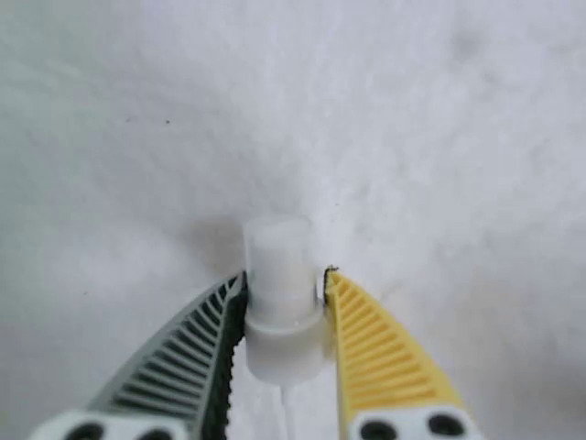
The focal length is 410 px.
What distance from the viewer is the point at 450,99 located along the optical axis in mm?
129

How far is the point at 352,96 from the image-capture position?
5.12 inches

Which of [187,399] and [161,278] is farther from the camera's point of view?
[161,278]

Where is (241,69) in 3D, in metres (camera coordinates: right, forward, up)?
(-0.017, 0.130, 0.047)

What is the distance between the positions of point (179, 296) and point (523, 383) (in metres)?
0.127

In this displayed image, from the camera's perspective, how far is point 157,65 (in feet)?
0.428

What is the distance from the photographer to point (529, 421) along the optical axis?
15.1cm

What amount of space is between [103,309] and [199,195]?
0.181ft

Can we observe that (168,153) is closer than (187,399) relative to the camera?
No

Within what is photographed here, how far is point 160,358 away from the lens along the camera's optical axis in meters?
0.095

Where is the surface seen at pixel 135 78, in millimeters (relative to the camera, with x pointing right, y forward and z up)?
(-51, 132, 45)

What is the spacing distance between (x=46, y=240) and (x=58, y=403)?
65 mm

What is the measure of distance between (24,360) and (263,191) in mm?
111

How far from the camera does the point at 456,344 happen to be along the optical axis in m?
0.146

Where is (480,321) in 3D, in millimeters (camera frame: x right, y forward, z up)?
(65, 145, -35)

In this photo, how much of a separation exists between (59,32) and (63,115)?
0.025 metres

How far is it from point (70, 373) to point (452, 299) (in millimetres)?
141

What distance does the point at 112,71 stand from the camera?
132 mm

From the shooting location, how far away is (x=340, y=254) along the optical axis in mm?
142

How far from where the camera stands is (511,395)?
149 mm

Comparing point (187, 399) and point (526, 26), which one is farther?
point (526, 26)
